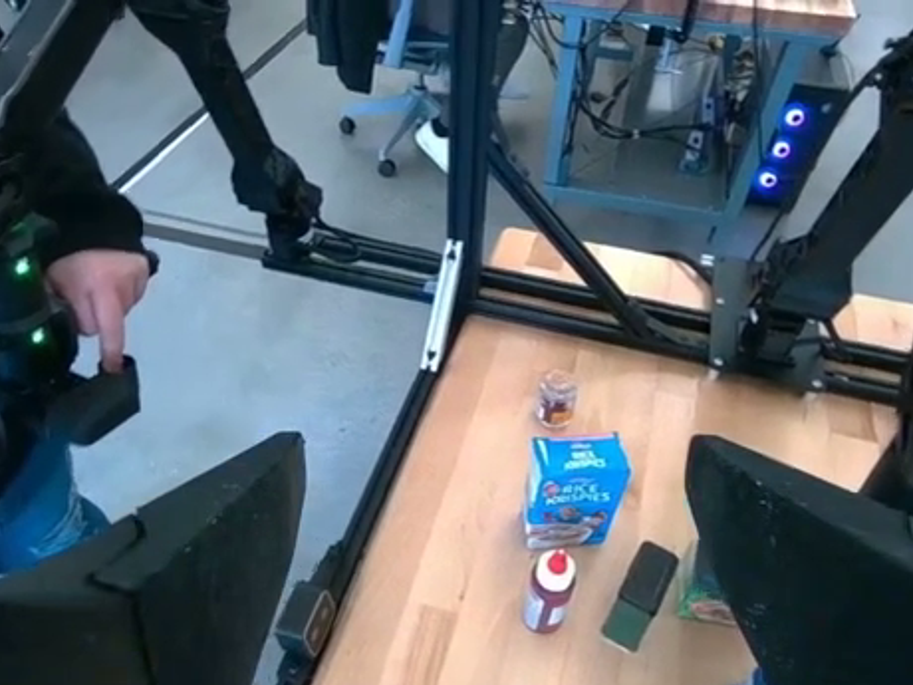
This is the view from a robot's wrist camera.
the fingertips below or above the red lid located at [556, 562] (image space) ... above
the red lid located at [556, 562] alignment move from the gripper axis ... 0.075 meters right, 0.263 meters down
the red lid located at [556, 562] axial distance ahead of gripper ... 0.302 meters
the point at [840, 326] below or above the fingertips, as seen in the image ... above
